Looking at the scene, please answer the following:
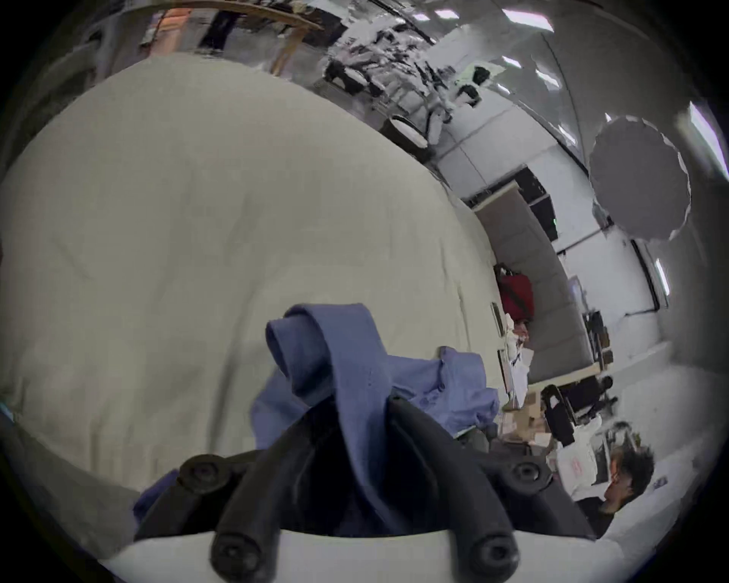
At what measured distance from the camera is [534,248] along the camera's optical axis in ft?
2.98

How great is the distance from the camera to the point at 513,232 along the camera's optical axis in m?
1.03

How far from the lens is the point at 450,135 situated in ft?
9.12

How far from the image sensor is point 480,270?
83.3 cm

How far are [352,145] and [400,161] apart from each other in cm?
28.8

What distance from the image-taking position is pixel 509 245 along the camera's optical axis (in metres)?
1.04

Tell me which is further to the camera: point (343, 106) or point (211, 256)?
point (343, 106)

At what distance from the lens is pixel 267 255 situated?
27.4 cm

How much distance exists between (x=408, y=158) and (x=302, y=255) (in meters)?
0.90

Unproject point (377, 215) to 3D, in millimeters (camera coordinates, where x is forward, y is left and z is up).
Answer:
(486, -29, 180)

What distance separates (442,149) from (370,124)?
1.41m

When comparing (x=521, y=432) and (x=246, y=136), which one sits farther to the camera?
(x=521, y=432)

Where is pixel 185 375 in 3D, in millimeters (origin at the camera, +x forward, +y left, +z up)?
(159, 182, -85)

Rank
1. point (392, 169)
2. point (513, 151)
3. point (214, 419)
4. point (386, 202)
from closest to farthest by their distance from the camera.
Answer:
1. point (214, 419)
2. point (386, 202)
3. point (392, 169)
4. point (513, 151)

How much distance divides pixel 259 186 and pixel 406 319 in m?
0.36

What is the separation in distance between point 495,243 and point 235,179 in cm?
130.1

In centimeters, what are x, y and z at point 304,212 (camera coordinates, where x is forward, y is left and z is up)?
(34.7, 10.3, 13.7)

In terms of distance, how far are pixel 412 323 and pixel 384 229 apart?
0.22m

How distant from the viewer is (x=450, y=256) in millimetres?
670

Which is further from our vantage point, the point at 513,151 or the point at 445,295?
the point at 513,151

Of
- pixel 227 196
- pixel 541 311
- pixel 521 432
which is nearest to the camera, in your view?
pixel 227 196

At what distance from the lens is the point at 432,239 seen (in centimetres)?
62.6

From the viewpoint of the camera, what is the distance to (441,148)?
291.8cm
